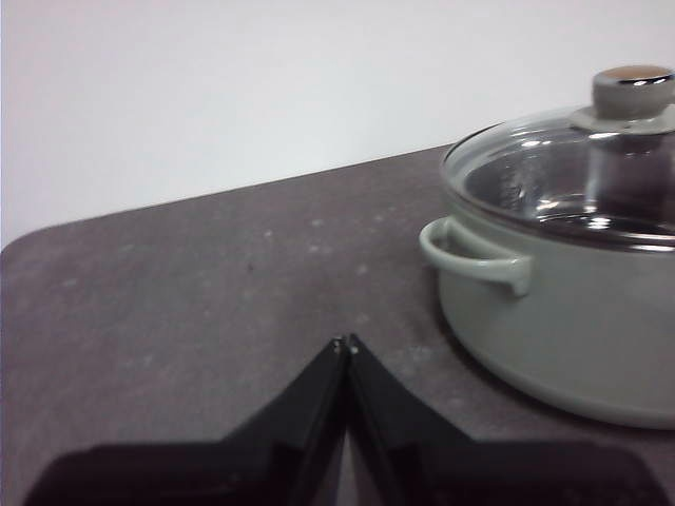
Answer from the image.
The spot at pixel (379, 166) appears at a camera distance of 0.799 m.
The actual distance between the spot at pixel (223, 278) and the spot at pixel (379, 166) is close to 0.369 m.
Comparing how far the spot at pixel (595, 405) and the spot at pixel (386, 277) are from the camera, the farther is the spot at pixel (386, 277).
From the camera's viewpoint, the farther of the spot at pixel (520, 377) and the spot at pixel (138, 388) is the spot at pixel (138, 388).
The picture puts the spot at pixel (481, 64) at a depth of 0.810 m.
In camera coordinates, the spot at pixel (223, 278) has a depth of 0.538 m.
